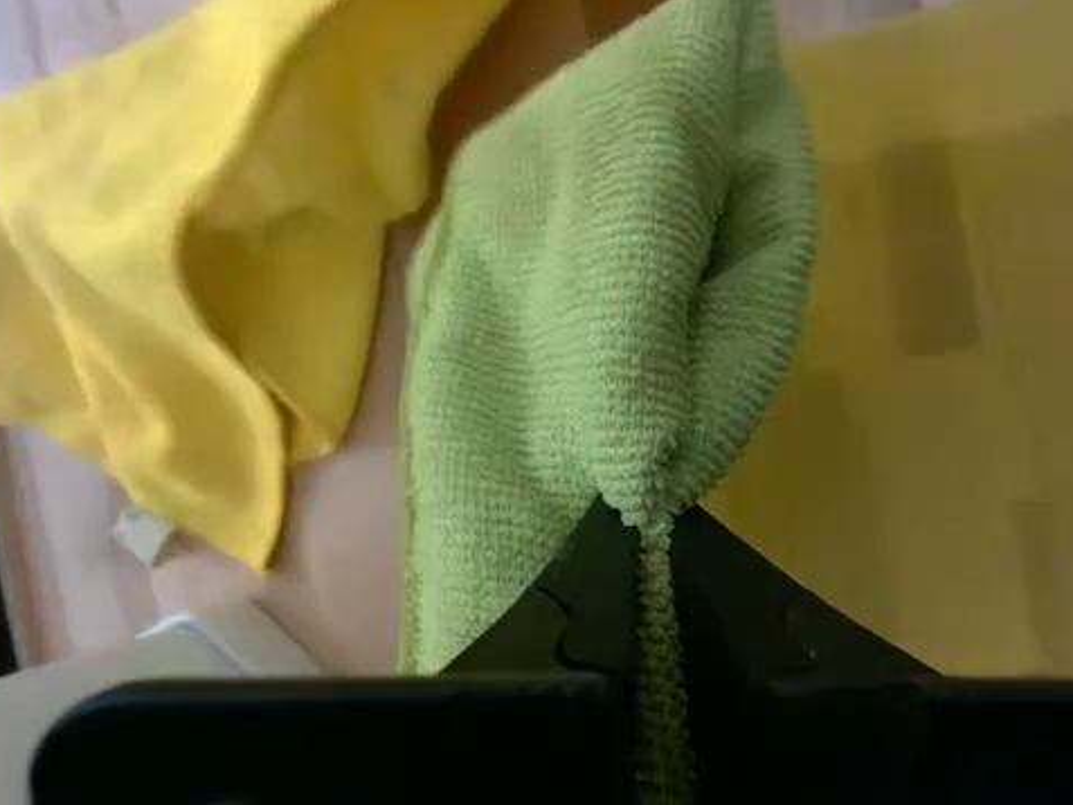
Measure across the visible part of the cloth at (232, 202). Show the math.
True size ~ 13.4 cm
Endpoints: (26, 92), (377, 280)
Apparent size = sqrt((377 - 26)**2 + (280 - 92)**2) = 398 px
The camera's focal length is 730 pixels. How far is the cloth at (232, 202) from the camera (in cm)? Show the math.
Depth = focal length * true size / apparent size = 730 * 13.4 / 398 = 24.6 cm
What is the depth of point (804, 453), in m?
0.202
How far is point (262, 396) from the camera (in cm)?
24.9
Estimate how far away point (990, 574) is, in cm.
18.9
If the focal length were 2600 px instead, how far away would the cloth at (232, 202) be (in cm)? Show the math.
Depth = focal length * true size / apparent size = 2600 * 13.4 / 398 = 87.5 cm
